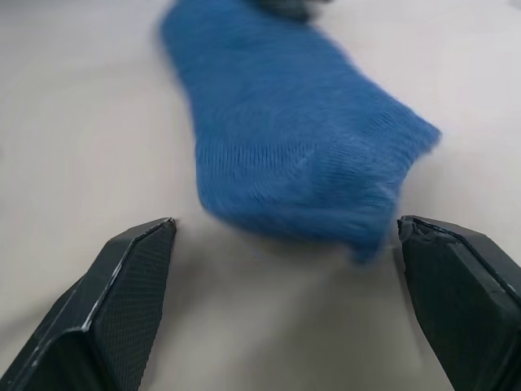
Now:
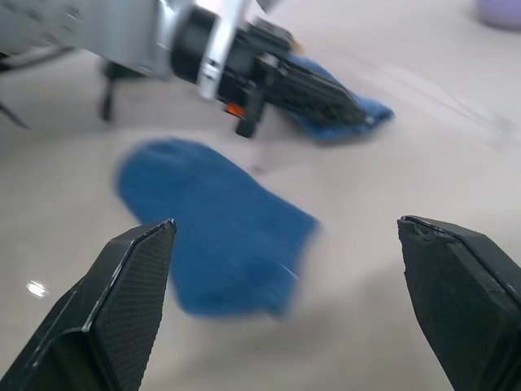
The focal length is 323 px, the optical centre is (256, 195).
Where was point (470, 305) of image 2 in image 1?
on the gripper
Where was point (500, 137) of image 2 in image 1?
out of view
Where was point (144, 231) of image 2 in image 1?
on the gripper
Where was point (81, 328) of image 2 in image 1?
on the gripper
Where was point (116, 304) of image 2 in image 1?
on the gripper
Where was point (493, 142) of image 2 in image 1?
out of view
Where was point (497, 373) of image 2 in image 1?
on the gripper
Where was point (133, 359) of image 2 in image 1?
on the gripper
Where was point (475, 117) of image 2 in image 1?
out of view
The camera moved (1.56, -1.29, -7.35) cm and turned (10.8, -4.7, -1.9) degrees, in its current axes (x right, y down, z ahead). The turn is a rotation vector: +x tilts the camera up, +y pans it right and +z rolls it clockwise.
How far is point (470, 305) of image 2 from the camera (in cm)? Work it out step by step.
Same point in image 1: it moves with the camera, so can't triangulate
Depth ≈ 6.5 cm
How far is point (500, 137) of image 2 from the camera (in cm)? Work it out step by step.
Same point in image 1: out of view, so can't triangulate
Depth ≈ 25.3 cm
